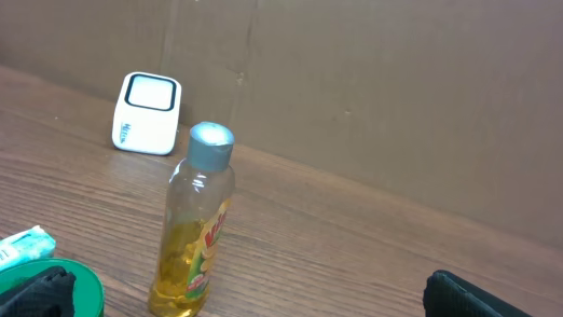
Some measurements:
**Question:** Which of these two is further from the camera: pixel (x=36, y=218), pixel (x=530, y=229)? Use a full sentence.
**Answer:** Checking pixel (x=36, y=218) against pixel (x=530, y=229), the farther from the camera turns out to be pixel (x=530, y=229).

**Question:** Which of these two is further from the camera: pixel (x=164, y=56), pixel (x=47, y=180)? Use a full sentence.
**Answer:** Checking pixel (x=164, y=56) against pixel (x=47, y=180), the farther from the camera turns out to be pixel (x=164, y=56).

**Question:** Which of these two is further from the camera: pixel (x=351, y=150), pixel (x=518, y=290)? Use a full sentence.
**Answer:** Checking pixel (x=351, y=150) against pixel (x=518, y=290), the farther from the camera turns out to be pixel (x=351, y=150).

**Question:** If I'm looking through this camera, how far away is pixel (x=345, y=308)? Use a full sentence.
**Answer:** In this image, the depth of pixel (x=345, y=308) is roughly 35.2 cm.

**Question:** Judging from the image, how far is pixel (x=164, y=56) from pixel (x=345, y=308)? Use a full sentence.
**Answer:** Pixel (x=164, y=56) and pixel (x=345, y=308) sit about 50.4 cm from each other.

